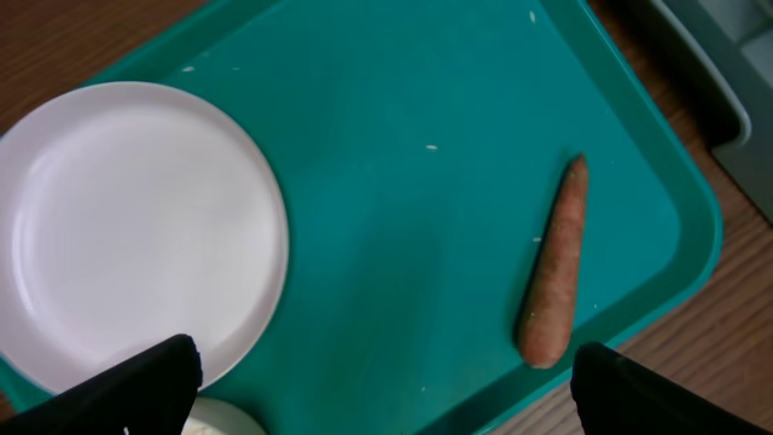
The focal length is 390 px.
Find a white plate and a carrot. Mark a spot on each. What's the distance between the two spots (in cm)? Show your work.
White plate: pixel (121, 230), depth ~ 24.1 cm
Carrot: pixel (556, 272), depth ~ 22.2 cm
Difference across the image ~ 26.1 cm
Depth difference = 24.1 - 22.2 = 1.9 cm
Straight-line distance = sqrt(difference across the image**2 + depth difference**2) = sqrt(26.1**2 + 1.9**2) = 26.2 cm
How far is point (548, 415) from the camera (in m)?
0.244
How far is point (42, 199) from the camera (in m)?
0.237
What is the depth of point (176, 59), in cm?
24.1
